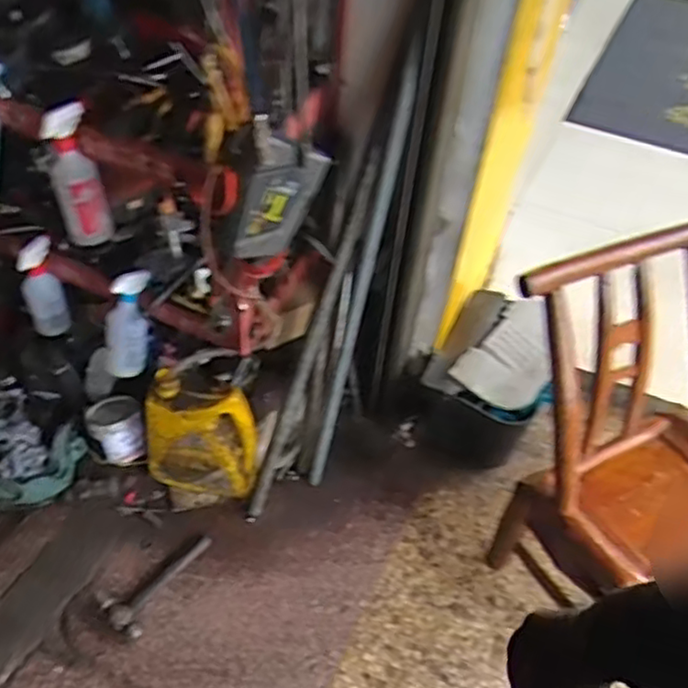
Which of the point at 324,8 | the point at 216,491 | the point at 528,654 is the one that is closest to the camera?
the point at 528,654

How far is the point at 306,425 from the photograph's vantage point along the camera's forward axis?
1602 millimetres

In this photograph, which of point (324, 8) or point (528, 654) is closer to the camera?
point (528, 654)

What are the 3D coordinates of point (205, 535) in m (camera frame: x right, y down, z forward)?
(-0.304, 0.419, 1.467)

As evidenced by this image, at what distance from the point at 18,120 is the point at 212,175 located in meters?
0.440

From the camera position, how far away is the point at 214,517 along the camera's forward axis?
1.497 m

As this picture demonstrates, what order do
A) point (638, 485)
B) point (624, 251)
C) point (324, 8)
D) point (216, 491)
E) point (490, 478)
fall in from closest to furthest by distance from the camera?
point (324, 8) → point (624, 251) → point (638, 485) → point (216, 491) → point (490, 478)

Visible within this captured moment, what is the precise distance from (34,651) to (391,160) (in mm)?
1143

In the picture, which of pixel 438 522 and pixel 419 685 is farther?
pixel 438 522

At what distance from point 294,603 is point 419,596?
0.868 ft

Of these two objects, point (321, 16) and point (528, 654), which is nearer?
point (528, 654)

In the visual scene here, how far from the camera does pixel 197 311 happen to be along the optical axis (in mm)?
1323

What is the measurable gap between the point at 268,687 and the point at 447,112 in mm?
1107

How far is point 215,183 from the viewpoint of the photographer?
0.956 meters

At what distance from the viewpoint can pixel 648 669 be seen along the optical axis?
20.85 inches

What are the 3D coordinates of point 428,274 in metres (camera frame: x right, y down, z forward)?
(0.180, -0.146, 1.502)

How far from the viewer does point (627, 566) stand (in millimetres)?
1161

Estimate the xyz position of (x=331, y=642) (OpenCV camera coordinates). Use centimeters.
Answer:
(-2.4, 59.3, 133.2)

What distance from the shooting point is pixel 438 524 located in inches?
61.51

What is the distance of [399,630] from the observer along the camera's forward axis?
53.98 inches

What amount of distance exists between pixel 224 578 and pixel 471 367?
731mm

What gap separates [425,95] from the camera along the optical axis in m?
1.190

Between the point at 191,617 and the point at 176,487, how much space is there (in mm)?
294
